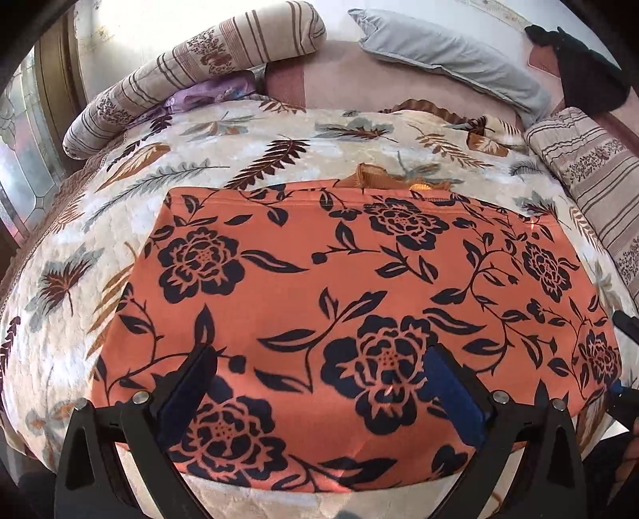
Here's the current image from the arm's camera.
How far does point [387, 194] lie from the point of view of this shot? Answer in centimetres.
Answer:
Approximately 23.7 cm.
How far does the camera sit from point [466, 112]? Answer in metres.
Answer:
Approximately 0.446 m.
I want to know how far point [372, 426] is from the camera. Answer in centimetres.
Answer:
Approximately 10.4 cm.
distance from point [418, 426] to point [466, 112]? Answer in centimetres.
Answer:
Approximately 69.2 cm.
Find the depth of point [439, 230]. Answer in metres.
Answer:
Approximately 0.198 m.
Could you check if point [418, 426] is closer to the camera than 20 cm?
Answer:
Yes.
